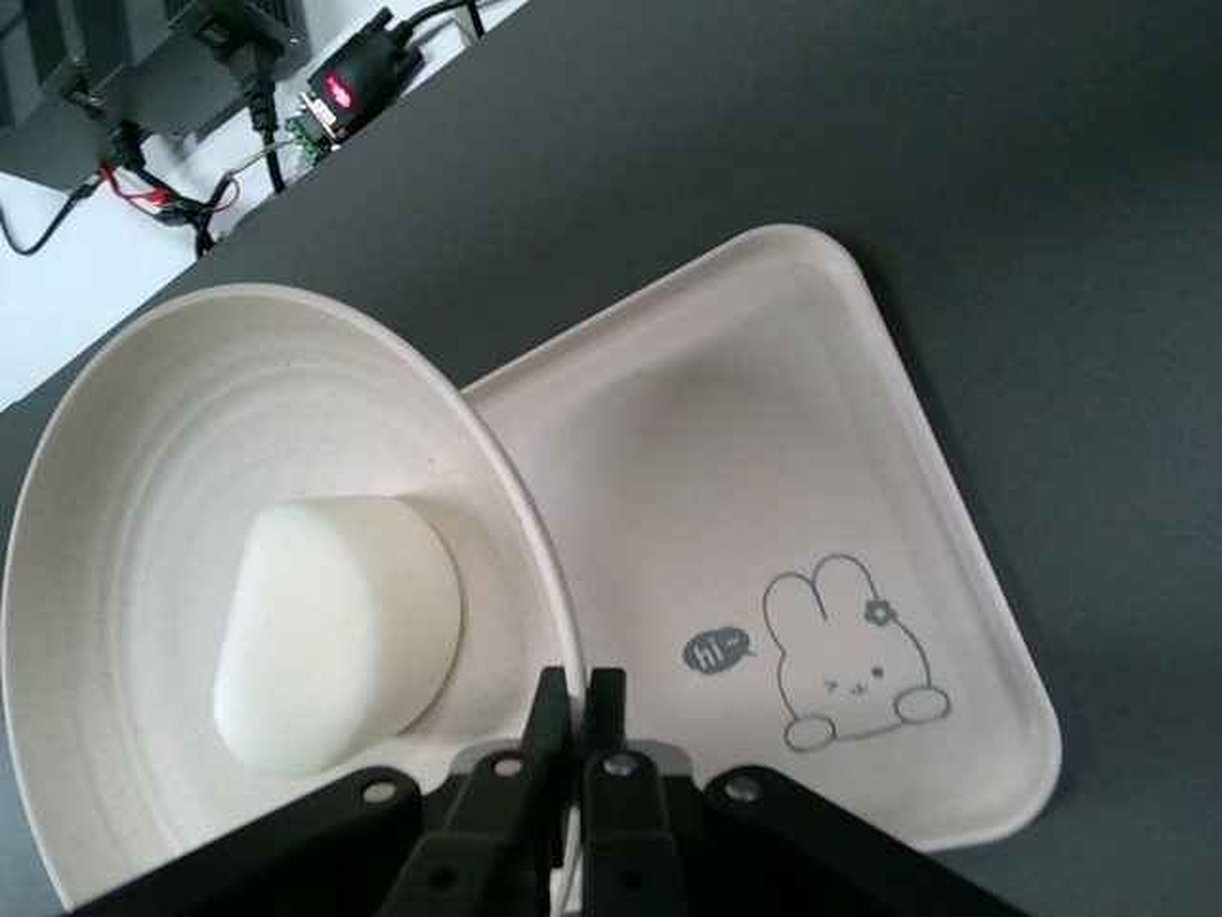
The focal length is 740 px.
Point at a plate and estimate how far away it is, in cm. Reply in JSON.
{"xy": [243, 400], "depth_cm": 20.2}
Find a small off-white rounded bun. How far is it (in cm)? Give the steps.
Location: (346, 612)
Endpoints: (314, 772), (369, 497)
Apparent size = √((369 - 314)² + (772 - 497)²) = 280 px
Actual size ≈ 6.7 cm
Depth = focal length · actual size / apparent size = 740 · 6.7 / 280 = 17.7 cm
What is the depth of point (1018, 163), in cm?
24.1
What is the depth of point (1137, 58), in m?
0.228
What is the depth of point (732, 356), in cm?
28.0
